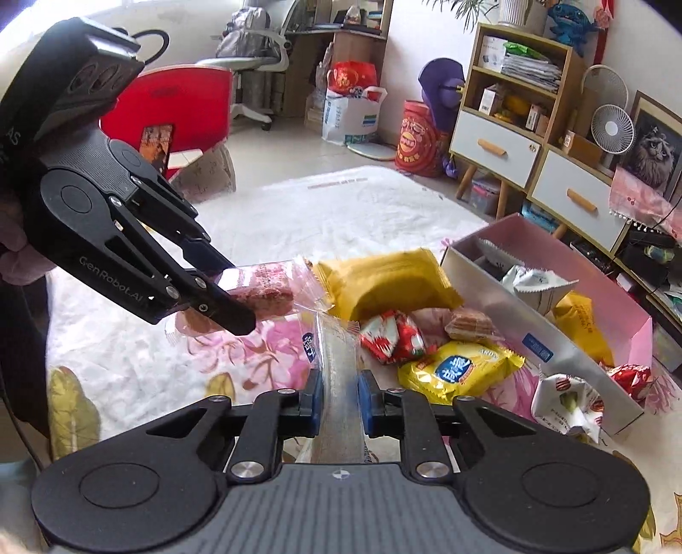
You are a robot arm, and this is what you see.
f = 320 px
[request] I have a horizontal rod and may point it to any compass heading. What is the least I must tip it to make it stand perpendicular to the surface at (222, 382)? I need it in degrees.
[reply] 90 degrees
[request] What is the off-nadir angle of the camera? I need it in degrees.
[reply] 51 degrees
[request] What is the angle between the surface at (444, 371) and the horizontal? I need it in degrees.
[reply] 20 degrees
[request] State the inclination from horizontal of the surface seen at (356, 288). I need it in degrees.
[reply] 31 degrees
